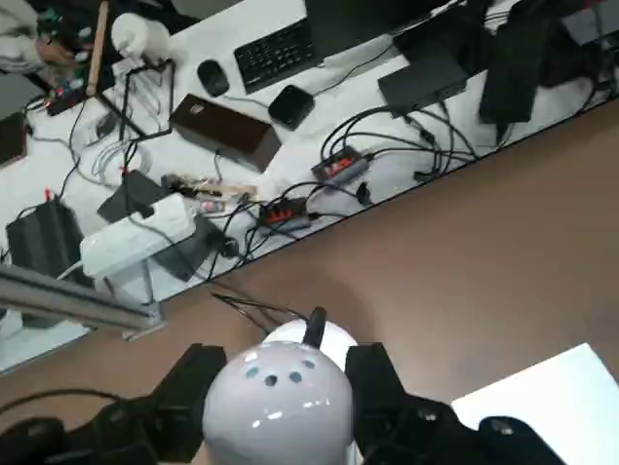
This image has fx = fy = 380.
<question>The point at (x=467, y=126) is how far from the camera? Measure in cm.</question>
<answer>~70.5 cm</answer>
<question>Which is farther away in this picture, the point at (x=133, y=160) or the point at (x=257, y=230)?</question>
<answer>the point at (x=133, y=160)</answer>
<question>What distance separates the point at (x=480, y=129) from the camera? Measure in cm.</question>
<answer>~69.6 cm</answer>
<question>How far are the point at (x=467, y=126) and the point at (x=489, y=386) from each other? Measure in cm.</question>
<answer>~45.6 cm</answer>
